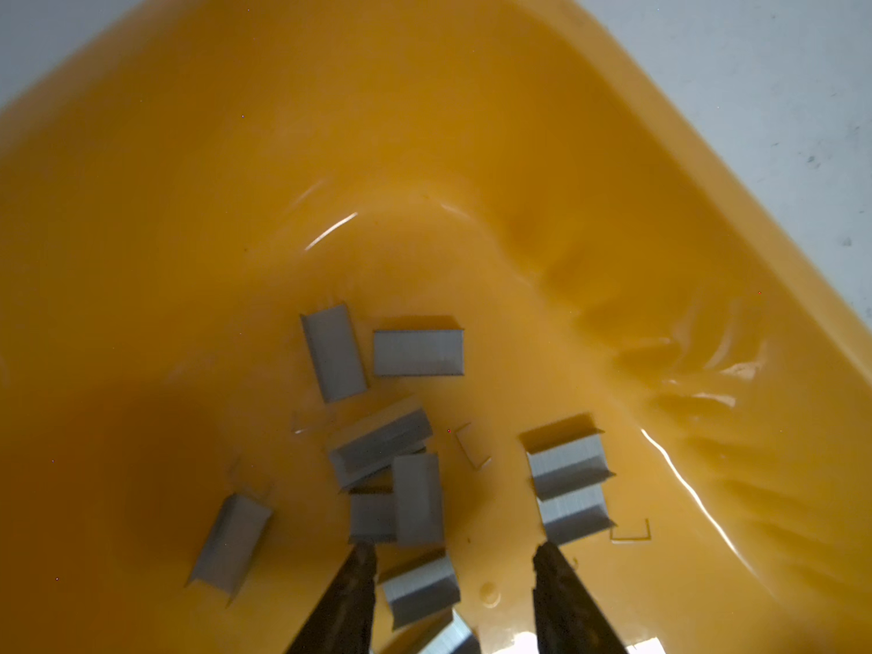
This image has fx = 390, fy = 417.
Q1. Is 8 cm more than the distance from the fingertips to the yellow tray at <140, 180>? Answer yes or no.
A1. No

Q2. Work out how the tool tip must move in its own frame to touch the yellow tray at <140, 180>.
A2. Left: 5.5 cm; up: 8.0 cm; forward: 1.3 cm

